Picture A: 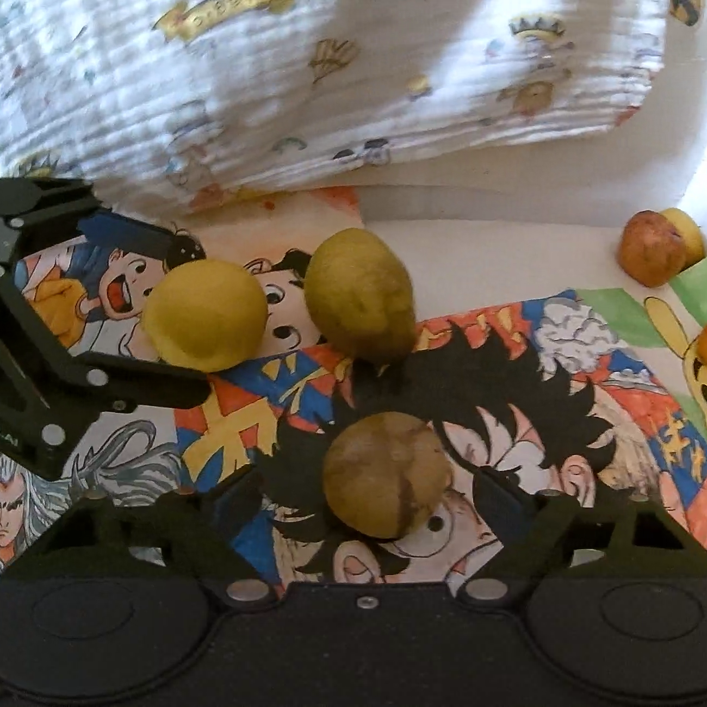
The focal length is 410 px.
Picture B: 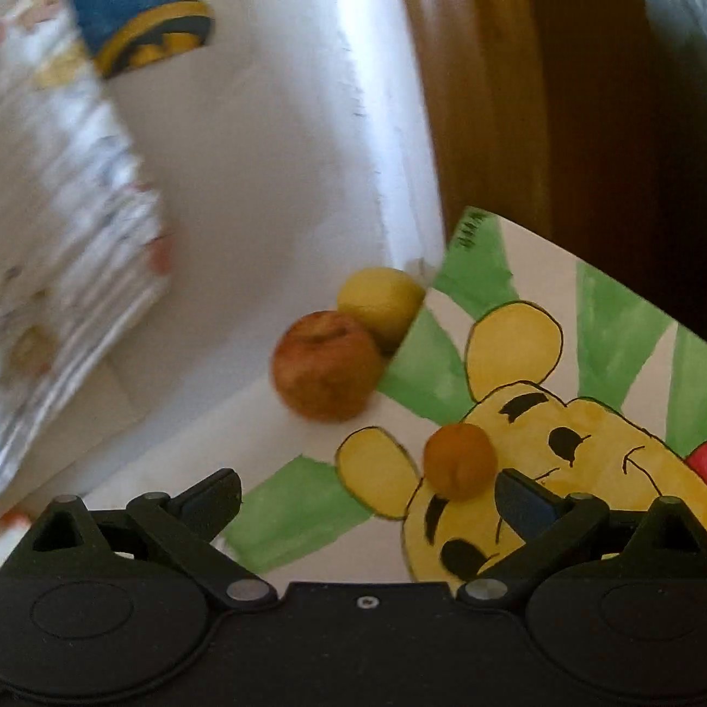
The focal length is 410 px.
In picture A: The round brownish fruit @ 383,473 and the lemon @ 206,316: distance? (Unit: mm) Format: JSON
{"answer_mm": 100}
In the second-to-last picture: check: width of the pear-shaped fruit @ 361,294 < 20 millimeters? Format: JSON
{"answer": false}
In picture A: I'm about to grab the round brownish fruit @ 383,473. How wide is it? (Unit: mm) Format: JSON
{"answer_mm": 45}
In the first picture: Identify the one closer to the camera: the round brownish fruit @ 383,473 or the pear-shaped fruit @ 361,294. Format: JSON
{"answer": "round brownish fruit"}
